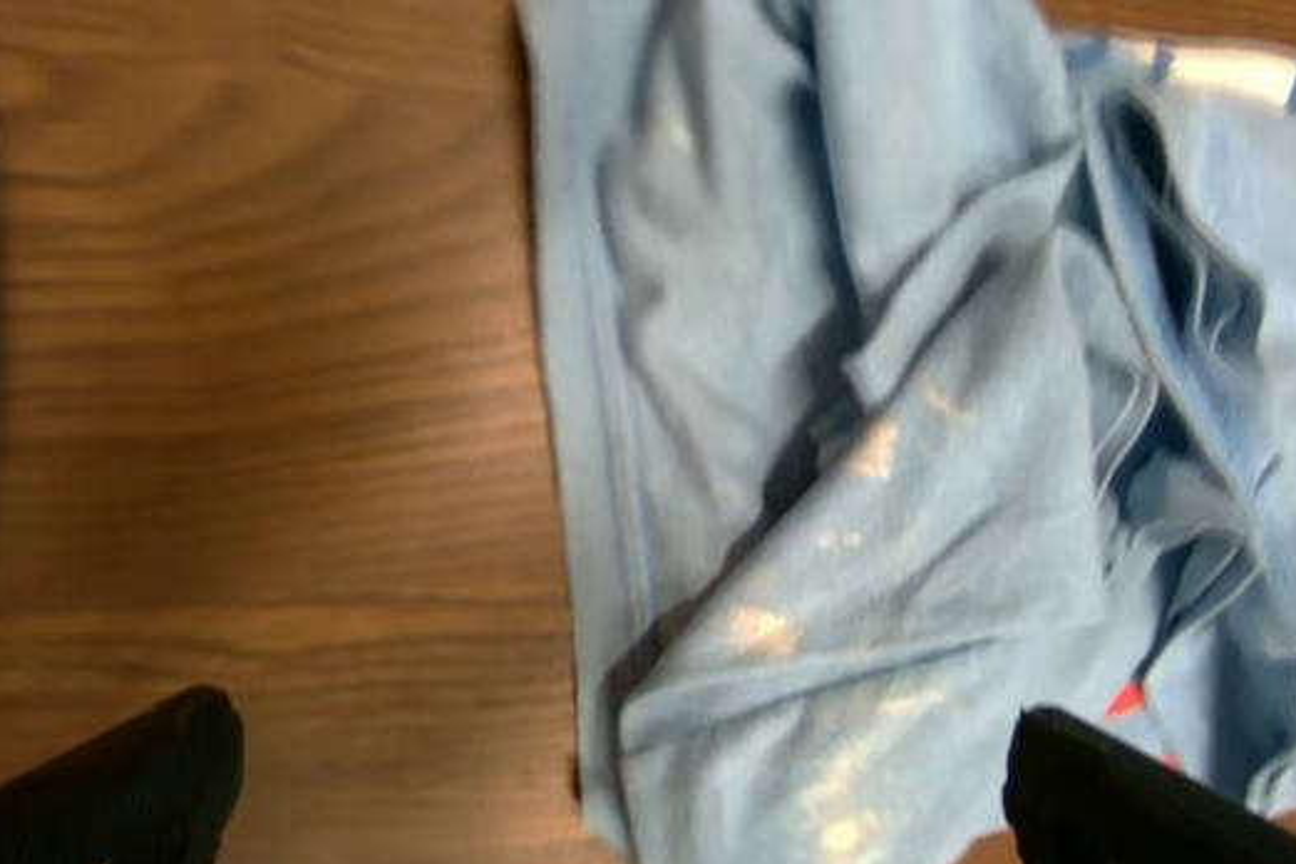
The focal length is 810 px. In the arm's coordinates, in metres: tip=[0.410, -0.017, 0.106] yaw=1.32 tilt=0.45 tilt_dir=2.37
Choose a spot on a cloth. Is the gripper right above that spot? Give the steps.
Cloth: pixel (984, 301)
Where the gripper would land: (521, 549)
Gap right in the image ~ 0.113 m
Gap up in the image ~ 0.064 m
Image right, in the arm's axes = (cos(yaw), sin(yaw)) = (cos(1.32), sin(1.32)) = (0.248, 0.969)
Image up, in the arm's axes = (-sin(yaw), cos(yaw)) = (-0.969, 0.248)
Move = gap right * image right + gap up * image up = 0.113 * (0.248, 0.969) + 0.064 * (-0.969, 0.248) = (-0.034, 0.125) m
Goal = tip + move = (0.410, -0.017) + (-0.034, 0.125) = (0.376, 0.108) m
Distance to move = sqrt((-0.034)**2 + 0.125**2) = 0.130 m
Lined up (within 0.02 m)? 0.130 >= 0.02, so no
